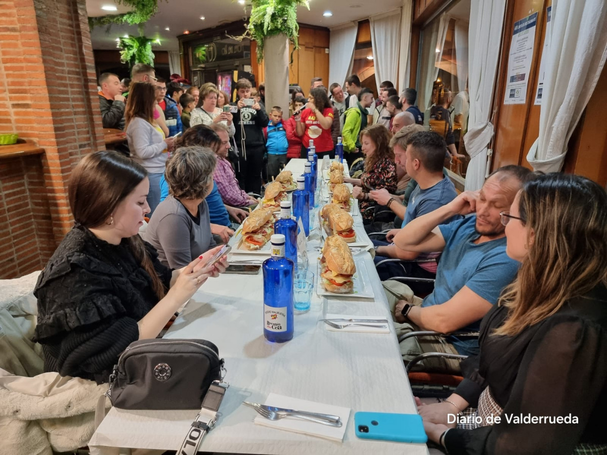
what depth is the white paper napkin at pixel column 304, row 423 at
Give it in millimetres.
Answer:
1027 millimetres
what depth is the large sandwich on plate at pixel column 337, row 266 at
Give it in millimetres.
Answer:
1570 millimetres
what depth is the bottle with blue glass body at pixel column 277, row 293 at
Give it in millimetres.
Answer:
1269 millimetres
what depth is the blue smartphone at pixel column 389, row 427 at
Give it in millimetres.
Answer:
1020 millimetres
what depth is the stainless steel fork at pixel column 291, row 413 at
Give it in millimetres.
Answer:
1048 millimetres
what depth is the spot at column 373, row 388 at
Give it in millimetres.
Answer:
1133 millimetres
